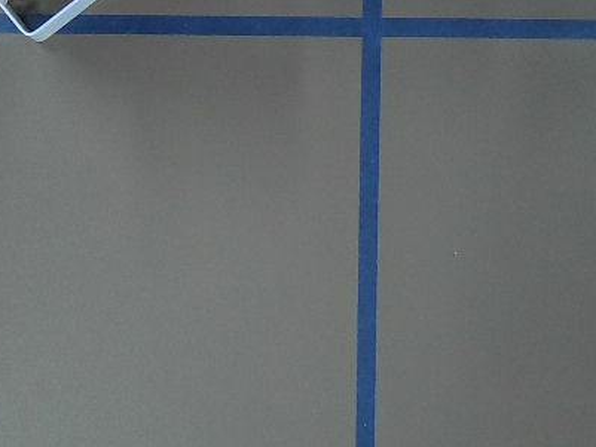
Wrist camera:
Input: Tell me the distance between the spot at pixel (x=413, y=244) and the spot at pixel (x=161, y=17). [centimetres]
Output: 17.3 cm.
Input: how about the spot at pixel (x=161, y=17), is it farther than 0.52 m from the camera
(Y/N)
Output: N.
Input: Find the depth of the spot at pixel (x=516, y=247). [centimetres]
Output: 35.7 cm.
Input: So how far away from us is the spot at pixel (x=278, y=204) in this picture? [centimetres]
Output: 35.4 cm.
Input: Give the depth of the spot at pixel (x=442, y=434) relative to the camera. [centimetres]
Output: 36.1 cm.
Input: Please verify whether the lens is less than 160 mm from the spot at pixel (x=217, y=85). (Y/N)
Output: N.
